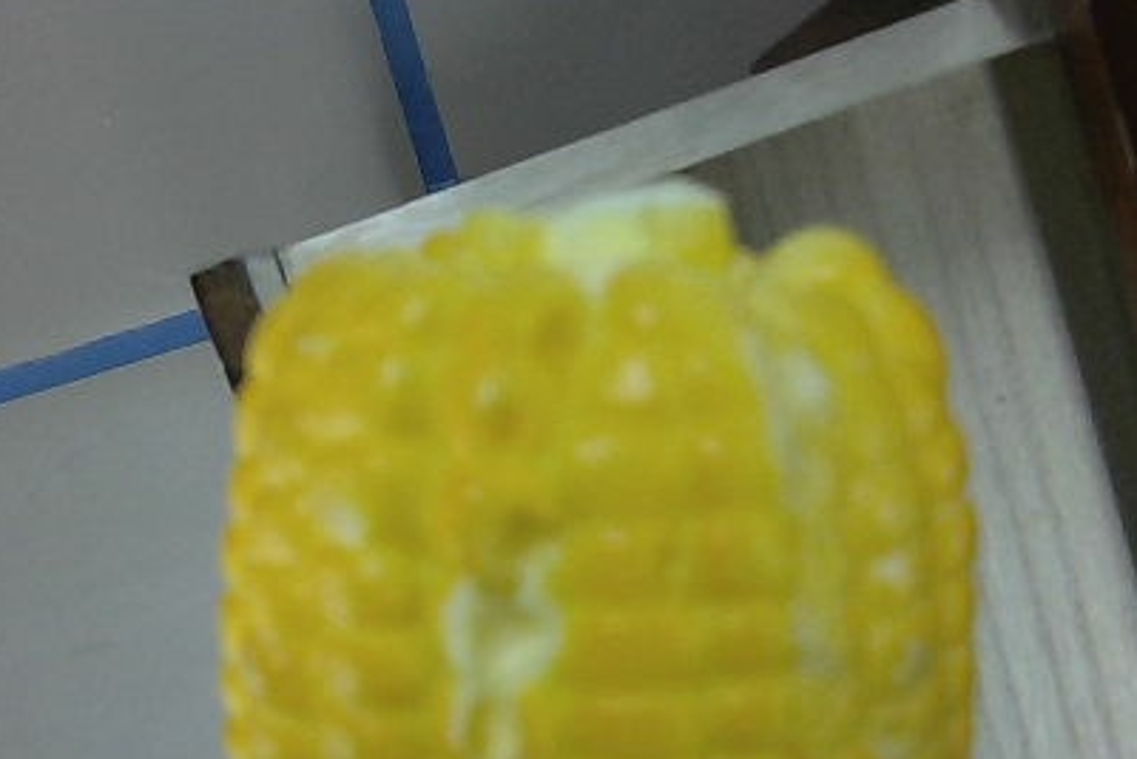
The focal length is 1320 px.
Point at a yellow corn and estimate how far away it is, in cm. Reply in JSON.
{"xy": [598, 550], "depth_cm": 8.8}
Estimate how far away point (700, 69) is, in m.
0.38
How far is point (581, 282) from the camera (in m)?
0.09
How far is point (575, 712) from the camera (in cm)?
8.9
